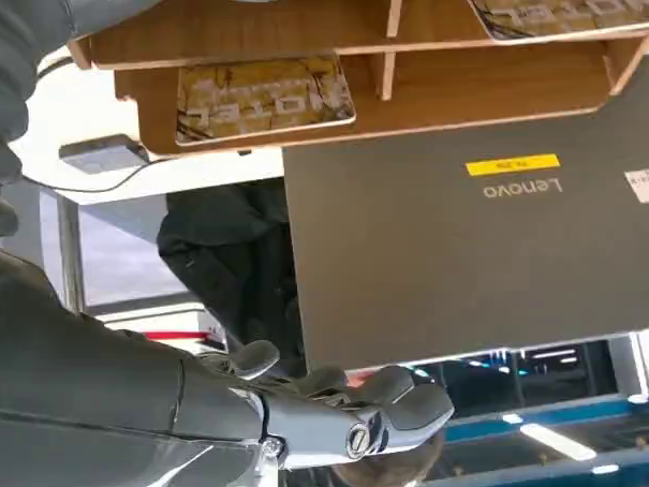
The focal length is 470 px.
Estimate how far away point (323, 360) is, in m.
0.290
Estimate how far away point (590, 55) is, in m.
0.192
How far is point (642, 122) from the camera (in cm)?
37.1
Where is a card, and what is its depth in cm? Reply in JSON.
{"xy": [265, 98], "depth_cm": 14.3}
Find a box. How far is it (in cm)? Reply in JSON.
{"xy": [477, 91], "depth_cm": 18.2}
